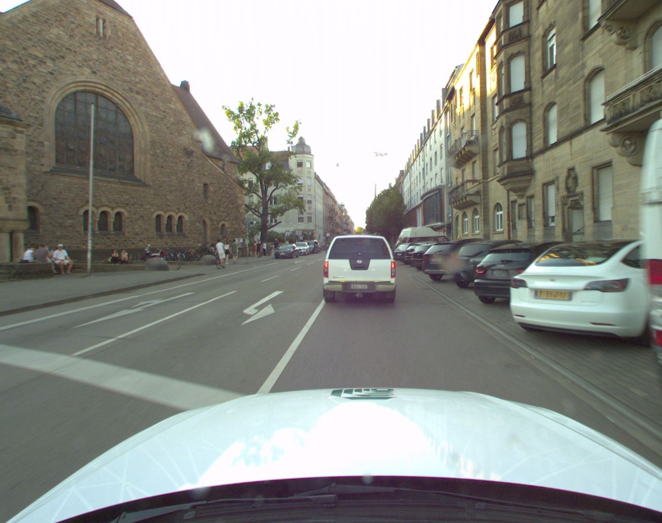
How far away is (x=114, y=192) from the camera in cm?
2834

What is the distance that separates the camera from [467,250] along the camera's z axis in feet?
38.9

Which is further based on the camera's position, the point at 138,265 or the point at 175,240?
the point at 175,240

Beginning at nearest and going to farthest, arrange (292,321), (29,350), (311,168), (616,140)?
(29,350) → (292,321) → (616,140) → (311,168)

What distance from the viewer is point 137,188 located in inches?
1178

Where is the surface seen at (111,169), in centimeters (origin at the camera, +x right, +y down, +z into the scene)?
(-1589, -667, 2892)

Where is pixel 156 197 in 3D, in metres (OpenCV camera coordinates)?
(-13.67, -5.03, 31.26)

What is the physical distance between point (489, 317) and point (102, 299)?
433 inches

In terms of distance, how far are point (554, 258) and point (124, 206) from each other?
1180 inches

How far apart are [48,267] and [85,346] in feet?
44.3

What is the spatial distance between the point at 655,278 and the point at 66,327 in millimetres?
9095

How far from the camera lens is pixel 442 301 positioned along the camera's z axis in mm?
10079

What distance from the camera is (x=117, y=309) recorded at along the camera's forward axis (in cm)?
971

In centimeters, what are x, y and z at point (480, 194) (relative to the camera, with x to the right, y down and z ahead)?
(1105, -491, 2734)

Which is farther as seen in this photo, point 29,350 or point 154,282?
point 154,282

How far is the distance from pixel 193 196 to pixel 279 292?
1000 inches

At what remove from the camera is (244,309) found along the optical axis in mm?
9022

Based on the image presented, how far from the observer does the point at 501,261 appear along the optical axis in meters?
8.35

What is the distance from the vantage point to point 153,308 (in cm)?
958

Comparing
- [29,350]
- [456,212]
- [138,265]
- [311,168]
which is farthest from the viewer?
[311,168]

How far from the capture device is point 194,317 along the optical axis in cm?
828

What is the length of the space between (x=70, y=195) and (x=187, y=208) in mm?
9089
